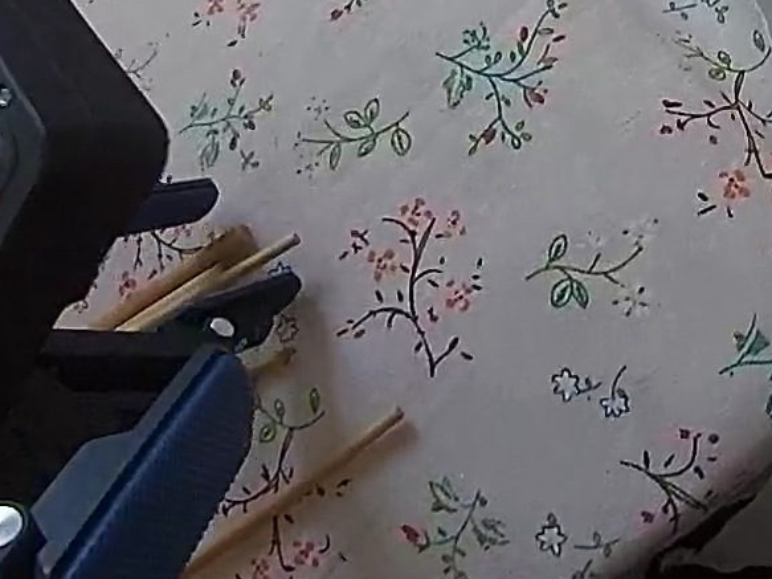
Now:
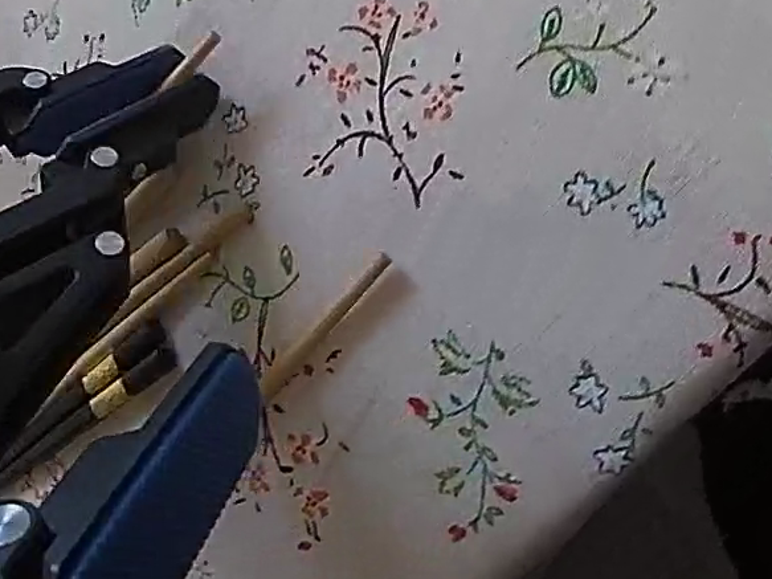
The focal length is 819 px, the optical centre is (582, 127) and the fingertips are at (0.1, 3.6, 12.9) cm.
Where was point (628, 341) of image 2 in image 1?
[587, 502]
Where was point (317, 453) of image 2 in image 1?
[317, 559]
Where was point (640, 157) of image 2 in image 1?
[615, 362]
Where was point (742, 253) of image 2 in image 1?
[685, 446]
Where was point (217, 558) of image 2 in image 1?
out of view
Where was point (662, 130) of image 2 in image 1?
[635, 344]
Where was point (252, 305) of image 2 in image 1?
[278, 430]
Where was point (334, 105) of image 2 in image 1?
[370, 282]
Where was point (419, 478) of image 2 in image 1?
out of view
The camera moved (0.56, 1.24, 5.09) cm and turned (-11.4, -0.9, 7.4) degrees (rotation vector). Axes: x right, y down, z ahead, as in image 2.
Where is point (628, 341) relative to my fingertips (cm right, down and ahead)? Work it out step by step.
In image 1: (587, 502)
Lens distortion: too large to triangulate
Estimated depth ≈ 18.2 cm
Right of the camera = (x − centre x) × depth ÷ focal length = (628 − 582) × 18.2 ÷ 819 = 1.0 cm
Down from the camera = (y − centre y) × depth ÷ focal length = (341 − 127) × 18.2 ÷ 819 = 4.8 cm
From the fingertips = (right, down, depth) − fingertips = (1.0, 4.8, 18.2) − (0.1, 3.6, 12.9) = (0.9, 1.2, 5.3) cm
Between the fingers? no
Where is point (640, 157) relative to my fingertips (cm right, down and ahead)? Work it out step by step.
In image 1: (615, 362)
Lens distortion: too large to triangulate
Estimated depth ≈ 18.6 cm
Right of the camera = (x − centre x) × depth ÷ focal length = (640 − 582) × 18.6 ÷ 819 = 1.3 cm
Down from the camera = (y − centre y) × depth ÷ focal length = (157 − 127) × 18.6 ÷ 819 = 0.7 cm
From the fingertips = (right, down, depth) − fingertips = (1.3, 0.7, 18.6) − (0.1, 3.6, 12.9) = (1.2, -2.9, 5.7) cm
Between the fingers? no
